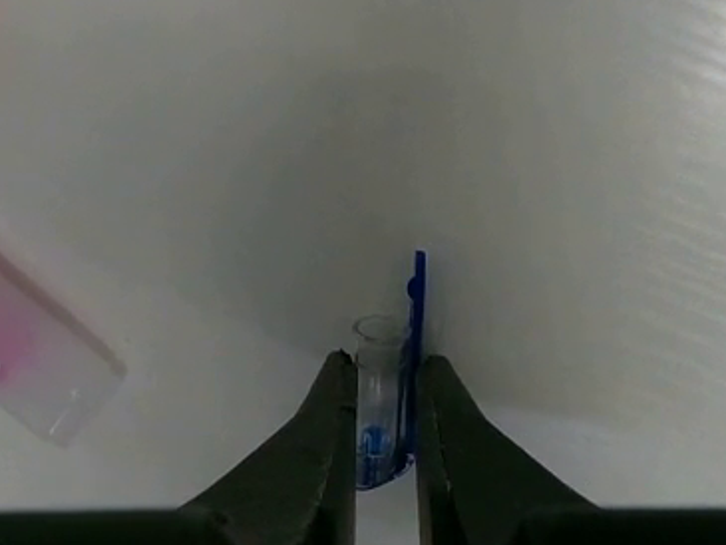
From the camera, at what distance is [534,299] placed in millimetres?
139

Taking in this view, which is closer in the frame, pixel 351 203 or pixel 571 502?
pixel 571 502

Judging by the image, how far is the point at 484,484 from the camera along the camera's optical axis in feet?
0.277

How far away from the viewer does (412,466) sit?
15.9 centimetres

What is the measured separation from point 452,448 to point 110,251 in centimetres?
9.3

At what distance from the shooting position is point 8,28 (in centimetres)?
14.8

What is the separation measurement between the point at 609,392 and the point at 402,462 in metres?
0.043

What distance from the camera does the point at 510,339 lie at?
0.468 ft

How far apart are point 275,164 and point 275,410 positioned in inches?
2.06

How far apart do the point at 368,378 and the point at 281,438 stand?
0.164 ft

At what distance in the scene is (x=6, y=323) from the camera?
0.164 m

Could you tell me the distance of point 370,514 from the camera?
0.545ft

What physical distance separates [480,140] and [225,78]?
47 mm

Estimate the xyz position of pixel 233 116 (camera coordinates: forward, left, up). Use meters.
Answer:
(0.142, 0.023, 0.028)

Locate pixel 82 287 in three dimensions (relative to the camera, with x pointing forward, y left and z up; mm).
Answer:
(166, 58, -3)

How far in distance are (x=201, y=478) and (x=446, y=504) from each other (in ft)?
0.351

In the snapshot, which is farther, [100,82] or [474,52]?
[100,82]

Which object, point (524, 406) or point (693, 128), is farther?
point (524, 406)

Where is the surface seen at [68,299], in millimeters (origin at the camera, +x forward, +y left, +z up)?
(168, 62, -6)

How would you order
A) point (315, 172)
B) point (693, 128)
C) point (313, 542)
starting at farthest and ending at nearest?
point (315, 172), point (693, 128), point (313, 542)

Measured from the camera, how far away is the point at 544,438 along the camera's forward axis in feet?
0.486

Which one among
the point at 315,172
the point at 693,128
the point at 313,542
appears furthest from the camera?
the point at 315,172

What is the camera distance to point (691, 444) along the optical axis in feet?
0.460
